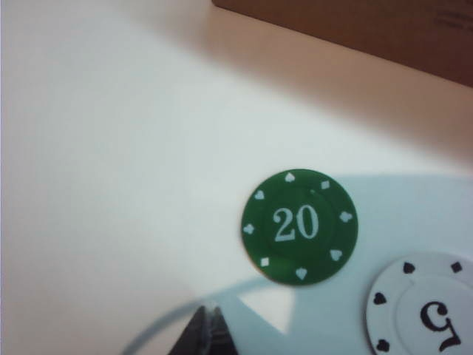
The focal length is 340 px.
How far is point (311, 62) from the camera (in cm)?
13.1
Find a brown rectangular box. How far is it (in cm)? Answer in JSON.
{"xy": [424, 35], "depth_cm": 10.2}
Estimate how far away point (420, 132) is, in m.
0.111
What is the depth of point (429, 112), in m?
0.112
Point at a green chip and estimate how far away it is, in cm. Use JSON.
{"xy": [299, 222], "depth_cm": 11.2}
